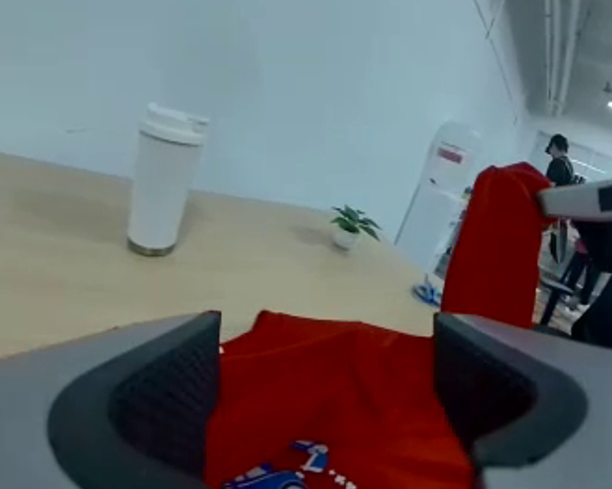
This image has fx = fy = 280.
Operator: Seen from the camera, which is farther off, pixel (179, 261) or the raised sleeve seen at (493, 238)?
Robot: pixel (179, 261)
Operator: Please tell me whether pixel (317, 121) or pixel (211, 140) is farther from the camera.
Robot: pixel (317, 121)
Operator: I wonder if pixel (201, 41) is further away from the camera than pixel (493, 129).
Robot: Nope
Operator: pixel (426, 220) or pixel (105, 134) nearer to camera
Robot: pixel (105, 134)
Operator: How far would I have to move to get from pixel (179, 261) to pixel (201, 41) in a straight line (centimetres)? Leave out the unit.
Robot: 54.5
